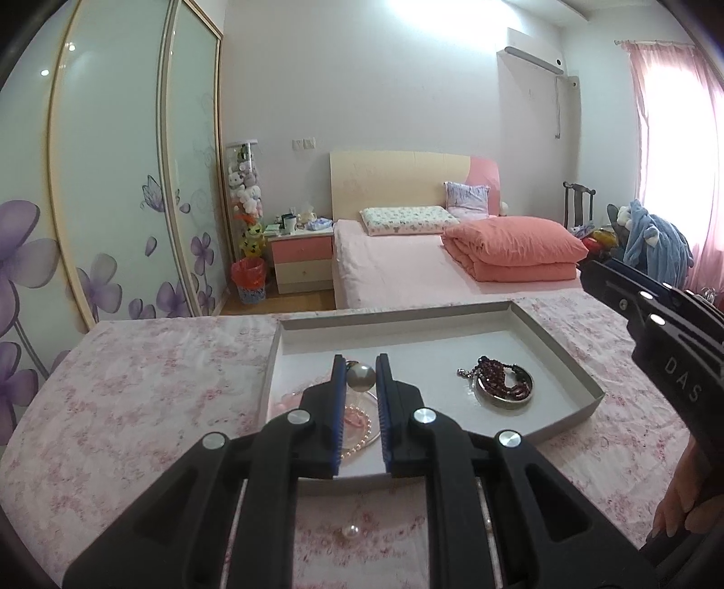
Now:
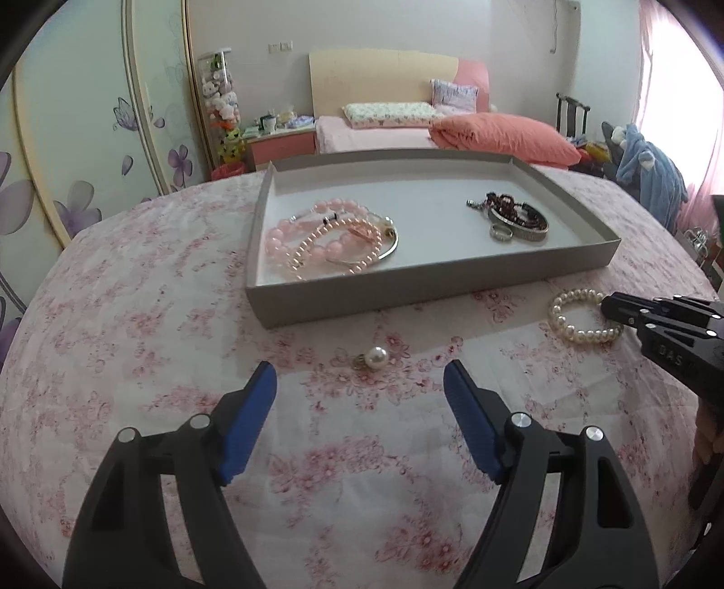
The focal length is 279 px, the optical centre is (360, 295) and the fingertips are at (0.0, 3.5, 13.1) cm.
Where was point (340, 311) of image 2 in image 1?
[328, 493]
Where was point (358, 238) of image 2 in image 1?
[349, 426]
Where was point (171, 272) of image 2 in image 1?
[188, 419]
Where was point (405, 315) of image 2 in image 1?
[380, 497]
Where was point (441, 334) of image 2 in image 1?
[407, 514]
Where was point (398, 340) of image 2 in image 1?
[371, 518]
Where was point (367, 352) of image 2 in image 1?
[345, 527]
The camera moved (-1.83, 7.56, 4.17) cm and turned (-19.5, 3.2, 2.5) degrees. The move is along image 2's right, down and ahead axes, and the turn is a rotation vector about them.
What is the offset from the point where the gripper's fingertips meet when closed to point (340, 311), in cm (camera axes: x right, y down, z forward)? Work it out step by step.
In image 1: (328, 493)
Lens distortion: too large to triangulate
Estimated depth ~ 16.8 cm
Right of the camera = (x - centre x) * depth / focal length = (340 - 360) * 16.8 / 279 = -1.2 cm
Down from the camera = (y - centre y) * depth / focal length = (311 - 295) * 16.8 / 279 = 1.0 cm
From the fingertips = (right, down, depth) - fingertips = (-1.2, 1.0, 16.8) - (0.0, 3.5, 13.1) = (-1.2, -2.5, 3.7) cm
Between the fingers? no
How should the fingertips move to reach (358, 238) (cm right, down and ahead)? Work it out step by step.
In image 1: (349, 426)
Lens distortion: too large to triangulate
Estimated depth ~ 20.7 cm
Right of the camera = (x - centre x) * depth / focal length = (358 - 360) * 20.7 / 279 = -0.1 cm
Down from the camera = (y - centre y) * depth / focal length = (238 - 295) * 20.7 / 279 = -4.2 cm
From the fingertips = (right, down, depth) - fingertips = (-0.1, -4.2, 20.7) - (0.0, 3.5, 13.1) = (-0.1, -7.7, 7.6) cm
Between the fingers? no
